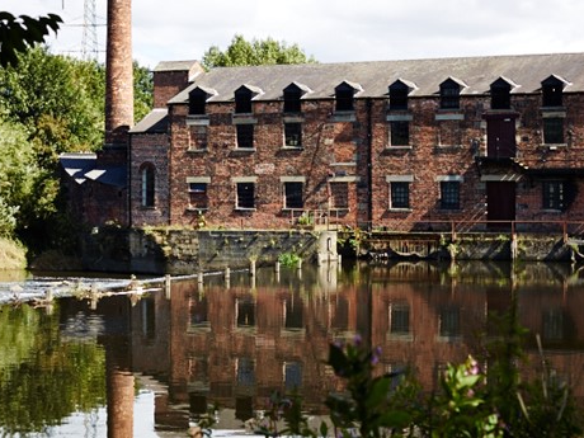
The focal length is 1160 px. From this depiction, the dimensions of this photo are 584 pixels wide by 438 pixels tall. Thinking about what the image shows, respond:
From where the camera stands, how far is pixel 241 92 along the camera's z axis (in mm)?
47644

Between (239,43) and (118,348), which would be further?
(239,43)

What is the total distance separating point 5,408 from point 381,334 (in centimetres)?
944

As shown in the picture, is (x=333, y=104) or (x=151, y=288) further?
(x=333, y=104)

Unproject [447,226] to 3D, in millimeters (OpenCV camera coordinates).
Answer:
(6036, 296, 44841)

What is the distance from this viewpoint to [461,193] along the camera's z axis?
44669 millimetres

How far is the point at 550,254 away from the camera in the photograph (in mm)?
41493

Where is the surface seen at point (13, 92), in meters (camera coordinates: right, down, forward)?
(-14.87, -6.78, 62.34)

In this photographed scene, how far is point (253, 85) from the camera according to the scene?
160ft

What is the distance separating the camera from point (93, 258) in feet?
154

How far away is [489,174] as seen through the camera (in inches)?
1738

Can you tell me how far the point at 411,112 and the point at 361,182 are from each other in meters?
3.40

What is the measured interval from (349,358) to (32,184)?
44.7 metres

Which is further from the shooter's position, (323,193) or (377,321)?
(323,193)

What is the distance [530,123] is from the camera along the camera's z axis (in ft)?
144

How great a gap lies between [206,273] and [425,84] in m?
12.1

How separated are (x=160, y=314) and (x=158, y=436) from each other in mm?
13728

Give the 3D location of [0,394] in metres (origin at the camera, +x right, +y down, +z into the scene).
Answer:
(-4.52, 2.72, 18.13)

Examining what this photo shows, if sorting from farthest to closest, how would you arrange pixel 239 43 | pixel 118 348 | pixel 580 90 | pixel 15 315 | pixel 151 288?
1. pixel 239 43
2. pixel 580 90
3. pixel 151 288
4. pixel 15 315
5. pixel 118 348

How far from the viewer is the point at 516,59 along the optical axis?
46472mm

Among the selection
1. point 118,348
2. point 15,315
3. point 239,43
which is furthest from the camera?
point 239,43

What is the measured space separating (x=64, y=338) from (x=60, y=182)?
2602 cm

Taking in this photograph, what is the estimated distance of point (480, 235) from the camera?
4238 cm
